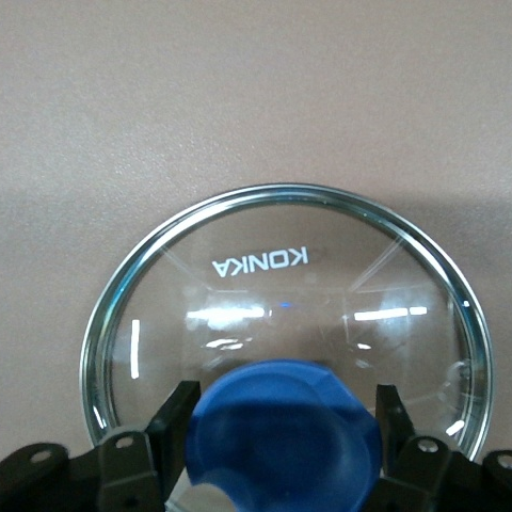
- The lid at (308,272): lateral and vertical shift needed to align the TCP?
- 0.3 inches to the right and 2.2 inches up should do it.
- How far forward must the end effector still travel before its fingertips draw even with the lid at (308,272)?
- 0.7 inches along the approach axis.
